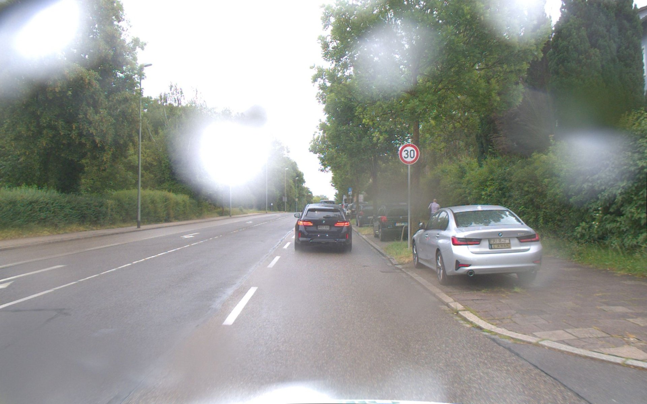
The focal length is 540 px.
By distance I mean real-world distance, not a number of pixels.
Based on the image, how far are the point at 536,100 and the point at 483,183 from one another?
3.84m

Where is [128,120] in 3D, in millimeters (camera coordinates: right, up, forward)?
(-11429, 4285, 31062)

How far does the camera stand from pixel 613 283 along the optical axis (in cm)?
960

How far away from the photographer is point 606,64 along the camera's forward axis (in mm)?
18209

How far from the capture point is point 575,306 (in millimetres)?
7891

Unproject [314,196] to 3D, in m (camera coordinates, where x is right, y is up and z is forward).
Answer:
(-0.43, 0.07, 16.90)

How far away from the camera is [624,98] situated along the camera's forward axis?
59.4 feet

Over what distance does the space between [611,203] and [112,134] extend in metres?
25.2

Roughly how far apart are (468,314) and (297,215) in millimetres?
9592

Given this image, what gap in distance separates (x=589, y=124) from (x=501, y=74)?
13.5 ft

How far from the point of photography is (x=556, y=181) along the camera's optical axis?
14880mm

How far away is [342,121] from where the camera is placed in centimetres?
2958

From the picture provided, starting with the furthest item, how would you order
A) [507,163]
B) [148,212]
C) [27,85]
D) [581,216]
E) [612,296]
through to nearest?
[148,212], [27,85], [507,163], [581,216], [612,296]

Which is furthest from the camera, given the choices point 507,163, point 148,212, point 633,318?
point 148,212

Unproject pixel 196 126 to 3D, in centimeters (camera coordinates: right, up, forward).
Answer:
(-1308, 682, 5398)

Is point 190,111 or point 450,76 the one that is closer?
point 450,76

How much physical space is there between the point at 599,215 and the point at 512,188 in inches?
296

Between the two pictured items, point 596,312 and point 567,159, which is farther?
point 567,159

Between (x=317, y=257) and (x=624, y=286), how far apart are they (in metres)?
9.11

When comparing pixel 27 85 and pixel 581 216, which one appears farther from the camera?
pixel 27 85

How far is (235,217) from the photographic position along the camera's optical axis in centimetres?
6637

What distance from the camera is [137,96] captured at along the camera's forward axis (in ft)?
104

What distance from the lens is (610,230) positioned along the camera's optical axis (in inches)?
541
